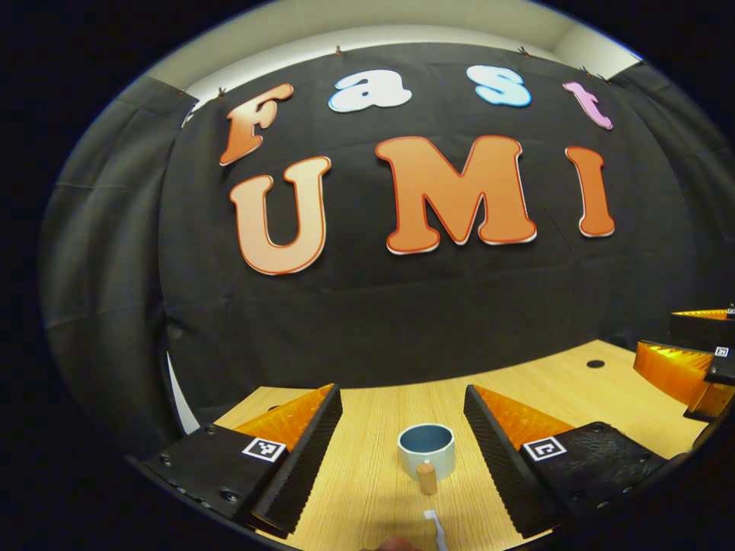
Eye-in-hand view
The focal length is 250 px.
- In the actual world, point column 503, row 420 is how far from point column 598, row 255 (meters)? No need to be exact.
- 0.69 m.
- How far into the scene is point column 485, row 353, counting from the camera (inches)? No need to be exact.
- 24 in.
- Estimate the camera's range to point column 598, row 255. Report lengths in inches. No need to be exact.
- 18 in.
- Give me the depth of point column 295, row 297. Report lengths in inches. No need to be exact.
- 26 in.
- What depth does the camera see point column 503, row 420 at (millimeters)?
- 81 mm.
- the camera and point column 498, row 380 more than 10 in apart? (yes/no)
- Yes.
